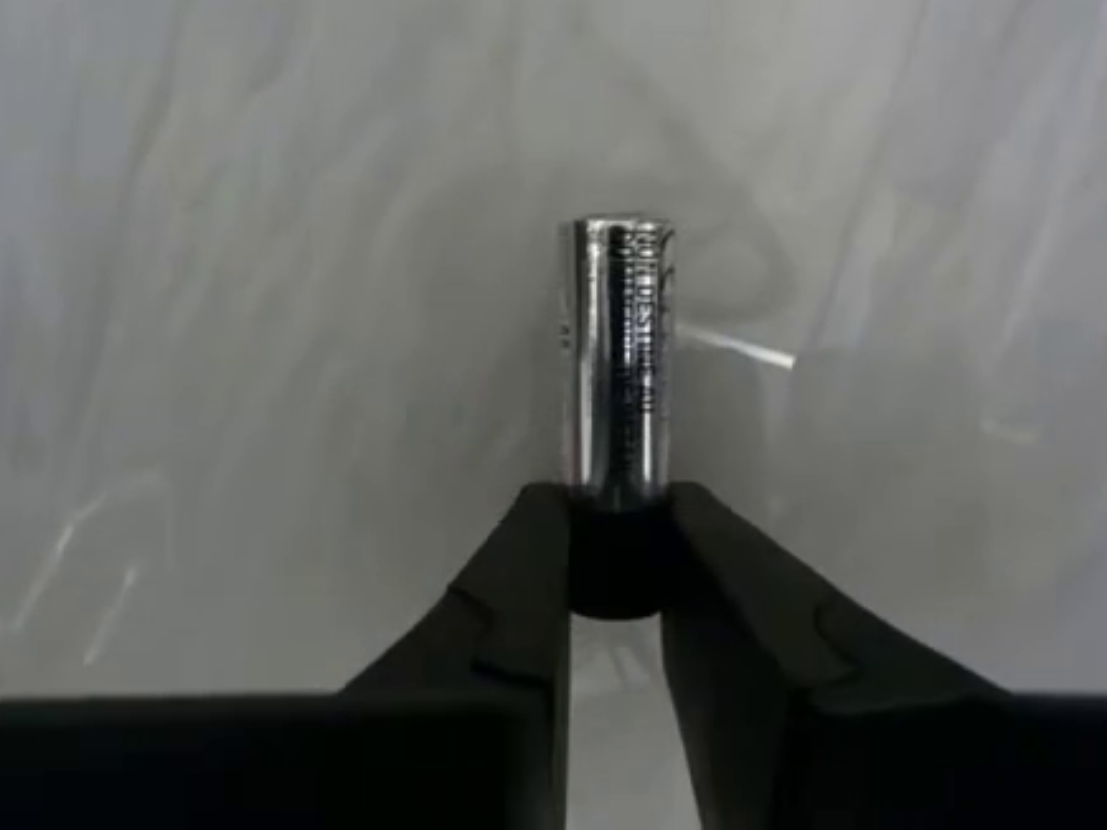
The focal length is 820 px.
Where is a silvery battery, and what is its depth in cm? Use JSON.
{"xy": [623, 387], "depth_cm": 9.6}
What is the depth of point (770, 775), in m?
0.065
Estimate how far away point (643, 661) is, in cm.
11.8
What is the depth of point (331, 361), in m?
0.112
